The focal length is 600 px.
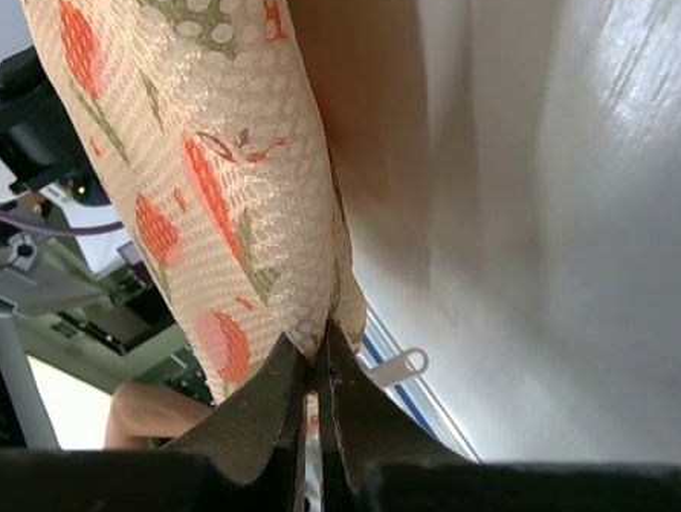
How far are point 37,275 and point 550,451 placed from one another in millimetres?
973

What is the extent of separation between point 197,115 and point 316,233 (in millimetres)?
34

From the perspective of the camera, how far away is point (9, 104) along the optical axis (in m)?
0.404

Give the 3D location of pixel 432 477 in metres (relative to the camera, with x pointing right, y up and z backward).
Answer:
(0.005, -0.012, -0.033)

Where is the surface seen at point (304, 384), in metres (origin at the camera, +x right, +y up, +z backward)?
(-0.006, -0.021, -0.100)

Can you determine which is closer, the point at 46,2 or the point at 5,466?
the point at 5,466

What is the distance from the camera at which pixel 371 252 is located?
0.723 ft

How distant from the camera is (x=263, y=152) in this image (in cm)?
11.4

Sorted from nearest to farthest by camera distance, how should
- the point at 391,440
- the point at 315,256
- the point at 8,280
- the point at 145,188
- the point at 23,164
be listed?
the point at 391,440
the point at 315,256
the point at 145,188
the point at 23,164
the point at 8,280

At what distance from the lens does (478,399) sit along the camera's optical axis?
19.7cm

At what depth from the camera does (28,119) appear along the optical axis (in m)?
0.414

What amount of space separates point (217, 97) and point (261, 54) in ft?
0.036

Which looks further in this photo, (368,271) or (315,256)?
(368,271)

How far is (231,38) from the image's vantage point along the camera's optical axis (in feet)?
0.332

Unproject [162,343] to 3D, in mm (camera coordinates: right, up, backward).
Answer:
(-1821, -890, -6091)

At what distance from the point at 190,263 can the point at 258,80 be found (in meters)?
0.078

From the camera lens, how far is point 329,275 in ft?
0.437

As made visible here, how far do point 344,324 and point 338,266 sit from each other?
1.8 centimetres

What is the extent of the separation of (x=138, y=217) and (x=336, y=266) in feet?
0.246

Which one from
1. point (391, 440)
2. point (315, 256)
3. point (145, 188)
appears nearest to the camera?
point (391, 440)

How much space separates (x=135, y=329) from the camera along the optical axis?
6119mm

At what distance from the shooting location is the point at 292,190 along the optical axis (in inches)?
4.72

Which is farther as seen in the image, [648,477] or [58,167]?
[58,167]
